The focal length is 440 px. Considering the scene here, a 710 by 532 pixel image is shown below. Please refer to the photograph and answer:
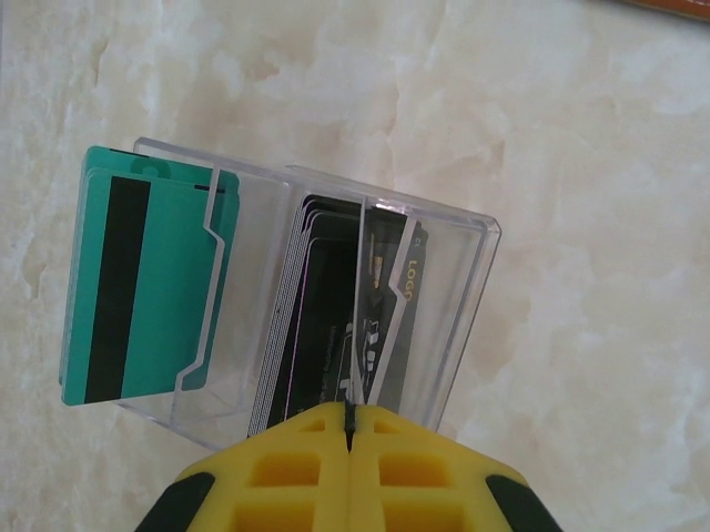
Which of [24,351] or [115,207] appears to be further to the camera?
[24,351]

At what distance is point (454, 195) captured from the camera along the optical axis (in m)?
0.163

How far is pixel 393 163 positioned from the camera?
0.174m

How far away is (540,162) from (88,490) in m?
0.342

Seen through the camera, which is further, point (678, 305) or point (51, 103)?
point (51, 103)

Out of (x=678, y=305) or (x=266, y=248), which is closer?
(x=678, y=305)

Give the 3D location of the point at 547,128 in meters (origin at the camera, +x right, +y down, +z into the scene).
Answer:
(0.068, -0.048, 0.147)

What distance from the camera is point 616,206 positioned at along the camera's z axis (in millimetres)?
139

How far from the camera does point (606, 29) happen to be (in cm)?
13.6

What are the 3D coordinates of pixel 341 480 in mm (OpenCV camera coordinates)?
(-1, 30, 62)

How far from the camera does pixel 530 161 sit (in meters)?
0.150

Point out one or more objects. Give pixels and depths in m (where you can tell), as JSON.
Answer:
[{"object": "dark credit card", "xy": [382, 321]}, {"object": "clear box", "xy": [467, 290]}, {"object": "teal striped card", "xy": [139, 290], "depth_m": 0.158}]

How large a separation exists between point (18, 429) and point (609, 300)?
0.410 m

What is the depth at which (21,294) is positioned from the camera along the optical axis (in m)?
0.319

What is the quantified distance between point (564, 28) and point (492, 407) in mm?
134

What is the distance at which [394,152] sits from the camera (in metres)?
0.173

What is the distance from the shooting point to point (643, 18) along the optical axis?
5.18 inches
